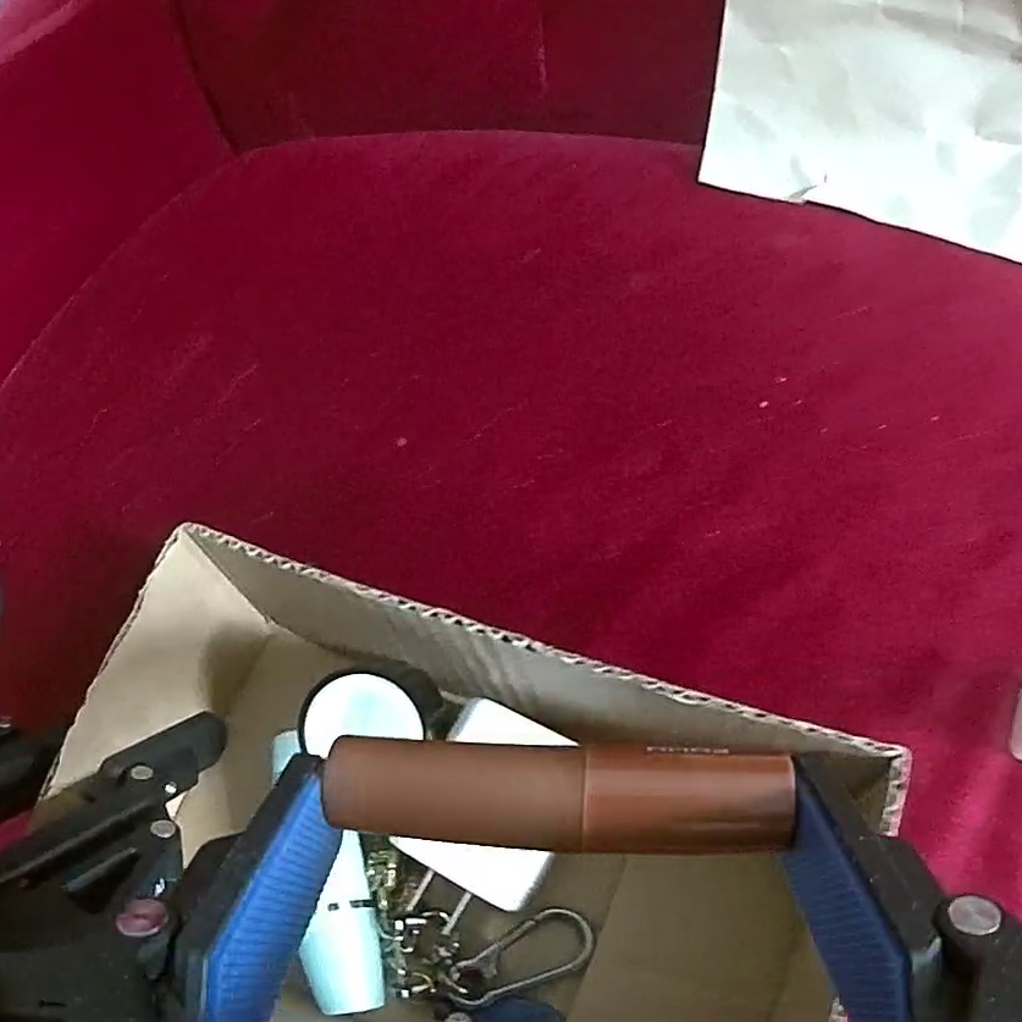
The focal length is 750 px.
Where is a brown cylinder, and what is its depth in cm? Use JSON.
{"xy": [561, 794], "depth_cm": 10.0}
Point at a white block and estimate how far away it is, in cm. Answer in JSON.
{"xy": [490, 868], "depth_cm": 18.8}
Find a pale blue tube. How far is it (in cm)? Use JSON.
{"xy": [342, 946], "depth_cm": 18.3}
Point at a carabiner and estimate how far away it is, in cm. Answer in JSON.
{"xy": [508, 964], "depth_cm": 19.5}
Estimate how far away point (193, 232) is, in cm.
39.2
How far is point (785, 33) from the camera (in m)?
0.291
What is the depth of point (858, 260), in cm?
30.3
